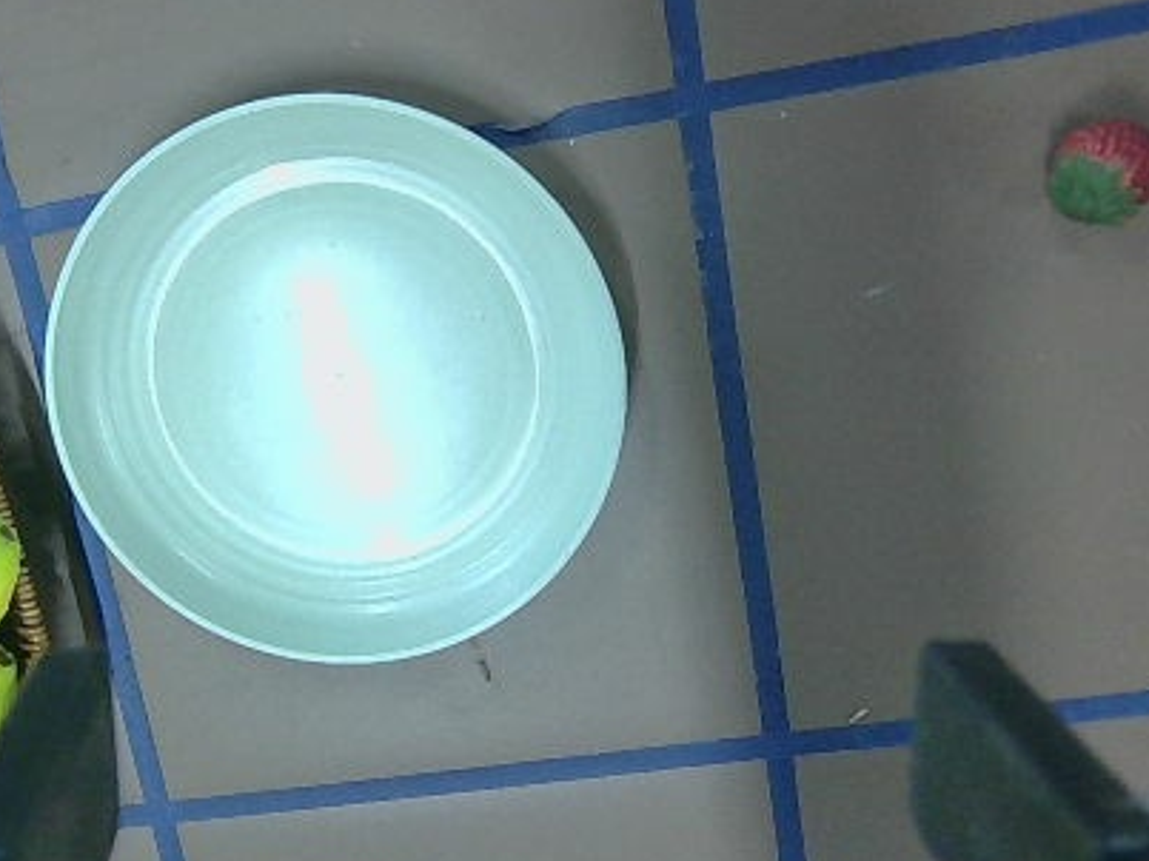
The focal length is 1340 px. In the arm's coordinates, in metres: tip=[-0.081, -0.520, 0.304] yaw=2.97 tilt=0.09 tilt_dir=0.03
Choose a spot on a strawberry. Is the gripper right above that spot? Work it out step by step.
Strawberry: at (1107, 178)
Where the gripper would land: (548, 269)
Offset right in the image ≈ 0.166 m
Offset up in the image ≈ 0.030 m
Image right, in the arm's axes = (cos(yaw), sin(yaw)) = (cos(2.97), sin(2.97)) = (-0.985, 0.171)
Image up, in the arm's axes = (-sin(yaw), cos(yaw)) = (-0.171, -0.985)
Move = offset right · image right + offset up · image up = 0.166 · (-0.985, 0.171) + 0.030 · (-0.171, -0.985) = (-0.169, -0.001) m
Goal = tip + move = (-0.081, -0.520) + (-0.169, -0.001) = (-0.250, -0.521) m
Distance to move = √((-0.169)² + (-0.001)²) = 0.169 m
Lined up (within 0.02 m)? 0.169 ≥ 0.02, so no
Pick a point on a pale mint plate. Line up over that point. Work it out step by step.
Pale mint plate: at (340, 380)
Where the gripper would land: (548, 269)
Offset right in the image ≈ -0.072 m
Offset up in the image ≈ -0.041 m
Image right, in the arm's axes = (cos(yaw), sin(yaw)) = (cos(2.97), sin(2.97)) = (-0.985, 0.171)
Image up, in the arm's axes = (-sin(yaw), cos(yaw)) = (-0.171, -0.985)
Move = offset right · image right + offset up · image up = -0.072 · (-0.985, 0.171) + (-0.041) · (-0.171, -0.985) = (0.078, 0.028) m
Goal = tip + move = (-0.081, -0.520) + (0.078, 0.028) = (-0.003, -0.492) m
Distance to move = √(0.078² + 0.028²) = 0.083 m
Lined up to begin with (within 0.02 m)? 0.083 ≥ 0.02, so no
